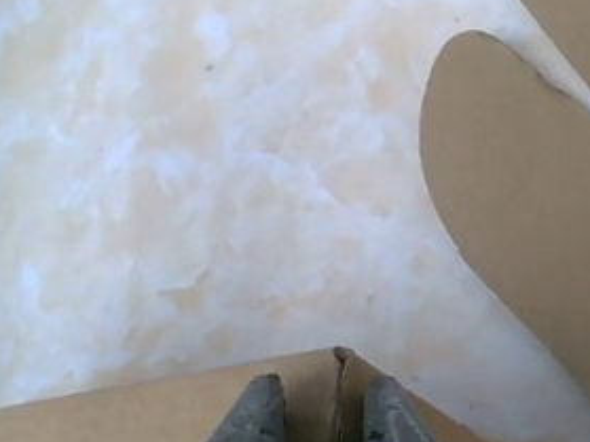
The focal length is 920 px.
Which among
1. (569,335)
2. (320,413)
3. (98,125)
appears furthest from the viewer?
(98,125)

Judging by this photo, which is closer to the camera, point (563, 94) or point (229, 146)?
point (563, 94)

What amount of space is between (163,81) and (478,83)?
152 millimetres

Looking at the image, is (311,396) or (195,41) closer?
(311,396)

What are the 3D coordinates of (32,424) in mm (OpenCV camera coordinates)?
(-53, 42, 188)

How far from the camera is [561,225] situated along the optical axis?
26.7 centimetres

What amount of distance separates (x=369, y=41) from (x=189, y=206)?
9.5 cm

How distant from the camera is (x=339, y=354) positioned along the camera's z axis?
150 millimetres

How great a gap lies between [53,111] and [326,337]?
0.192 m

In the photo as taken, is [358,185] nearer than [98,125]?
Yes

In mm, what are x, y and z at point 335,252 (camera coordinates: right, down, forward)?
(15, 11, 317)

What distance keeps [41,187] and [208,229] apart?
0.345 ft

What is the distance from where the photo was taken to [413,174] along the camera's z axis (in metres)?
0.306

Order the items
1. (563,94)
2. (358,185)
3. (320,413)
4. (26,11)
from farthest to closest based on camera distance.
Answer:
(26,11) → (358,185) → (563,94) → (320,413)

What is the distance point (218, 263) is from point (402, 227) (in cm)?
7.8

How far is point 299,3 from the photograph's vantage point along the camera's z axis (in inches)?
14.08

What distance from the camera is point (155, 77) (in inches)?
15.52

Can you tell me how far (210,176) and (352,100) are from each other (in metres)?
0.067

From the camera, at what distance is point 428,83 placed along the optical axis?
0.978 feet

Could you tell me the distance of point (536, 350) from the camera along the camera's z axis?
0.871 ft

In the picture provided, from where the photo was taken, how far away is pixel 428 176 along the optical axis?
0.960ft

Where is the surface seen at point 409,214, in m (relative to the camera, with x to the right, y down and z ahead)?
(0.038, -0.002, 0.304)

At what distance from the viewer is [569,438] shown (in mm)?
252
